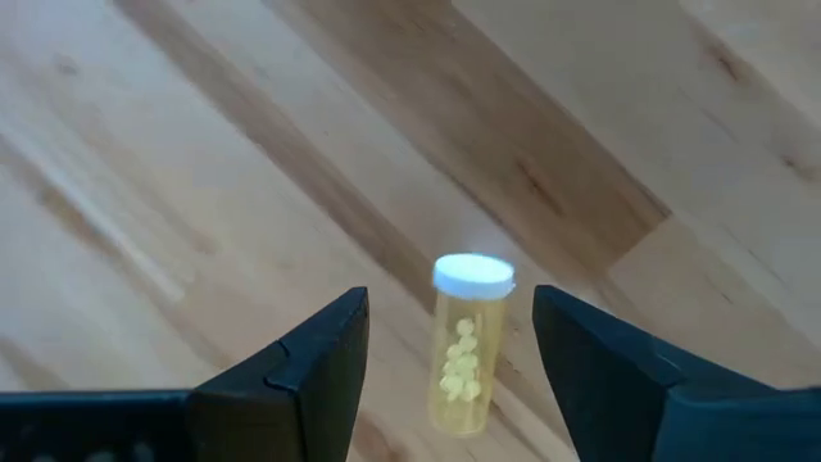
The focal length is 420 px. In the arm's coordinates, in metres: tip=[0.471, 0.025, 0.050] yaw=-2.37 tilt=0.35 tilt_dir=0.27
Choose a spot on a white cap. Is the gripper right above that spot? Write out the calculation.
White cap: at (473, 272)
Going straight down, the gripper lands at: (484, 262)
Error right in the picture ≈ -0.003 m
Error up in the picture ≈ -0.004 m
Picture right, in the arm's axes = (cos(yaw), sin(yaw)) = (cos(-2.37), sin(-2.37)) = (-0.717, -0.697)
Picture up, in the arm's axes = (-sin(yaw), cos(yaw)) = (0.697, -0.717)
Move = error right * picture right + error up * picture up = -0.003 * (-0.717, -0.697) + (-0.004) * (0.697, -0.717) = (-0.001, 0.005) m
Goal = tip + move = (0.471, 0.025) + (-0.001, 0.005) = (0.470, 0.030) m
Length of the move = sqrt((-0.001)^2 + 0.005^2) = 0.005 m
Lined up (within 0.02 m)? 0.005 < 0.02, so yes
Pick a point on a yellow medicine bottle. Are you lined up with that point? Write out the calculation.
Yellow medicine bottle: at (462, 359)
Going straight down, the gripper lands at: (484, 262)
Error right in the picture ≈ -0.008 m
Error up in the picture ≈ -0.040 m
Picture right, in the arm's axes = (cos(yaw), sin(yaw)) = (cos(-2.37), sin(-2.37)) = (-0.717, -0.697)
Picture up, in the arm's axes = (-sin(yaw), cos(yaw)) = (0.697, -0.717)
Move = error right * picture right + error up * picture up = -0.008 * (-0.717, -0.697) + (-0.040) * (0.697, -0.717) = (-0.022, 0.034) m
Goal = tip + move = (0.471, 0.025) + (-0.022, 0.034) = (0.449, 0.059) m
Length of the move = sqrt((-0.022)^2 + 0.034^2) = 0.040 m
Lined up (within 0.02 m)? 0.040 >= 0.02, so no
